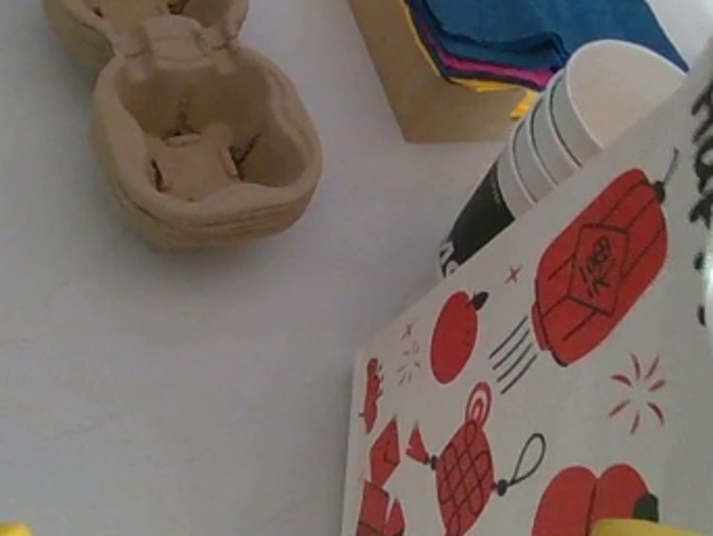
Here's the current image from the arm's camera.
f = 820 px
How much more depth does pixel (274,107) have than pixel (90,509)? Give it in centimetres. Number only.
6.7
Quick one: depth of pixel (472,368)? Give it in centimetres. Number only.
29.7
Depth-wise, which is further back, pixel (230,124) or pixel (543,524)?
pixel (230,124)
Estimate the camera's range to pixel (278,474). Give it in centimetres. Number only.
39.2
